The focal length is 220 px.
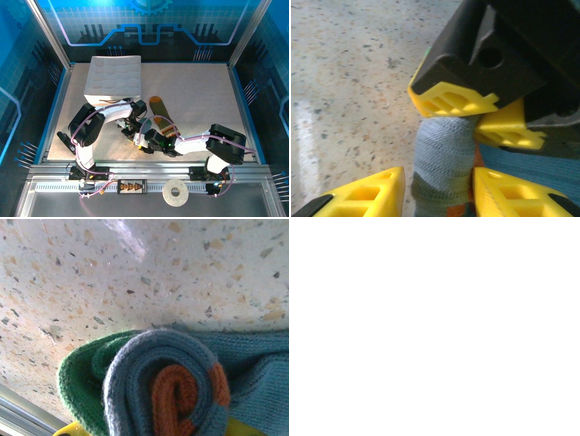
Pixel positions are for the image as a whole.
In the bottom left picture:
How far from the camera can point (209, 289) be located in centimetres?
6.2

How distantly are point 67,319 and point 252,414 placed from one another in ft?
0.272

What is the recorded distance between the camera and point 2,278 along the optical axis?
0.082m

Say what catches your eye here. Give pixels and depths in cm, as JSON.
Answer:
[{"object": "speckled stone-look worktop", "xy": [145, 265], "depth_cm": 6.3}]

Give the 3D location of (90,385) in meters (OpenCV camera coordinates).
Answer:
(-0.019, 0.021, 0.078)

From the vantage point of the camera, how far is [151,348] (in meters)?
0.066

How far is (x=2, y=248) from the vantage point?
2.86 inches

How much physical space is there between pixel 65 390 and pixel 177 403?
3.7cm

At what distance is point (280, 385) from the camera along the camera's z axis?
0.239ft

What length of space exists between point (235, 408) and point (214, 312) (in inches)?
1.64

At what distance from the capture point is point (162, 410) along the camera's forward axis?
0.062 m

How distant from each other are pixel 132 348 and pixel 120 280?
0.022 m

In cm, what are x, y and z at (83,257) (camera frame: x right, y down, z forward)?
(-1.8, -2.1, 6.7)

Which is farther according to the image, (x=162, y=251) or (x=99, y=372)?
(x=99, y=372)

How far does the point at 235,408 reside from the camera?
0.267 ft

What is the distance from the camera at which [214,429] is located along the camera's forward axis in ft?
0.195
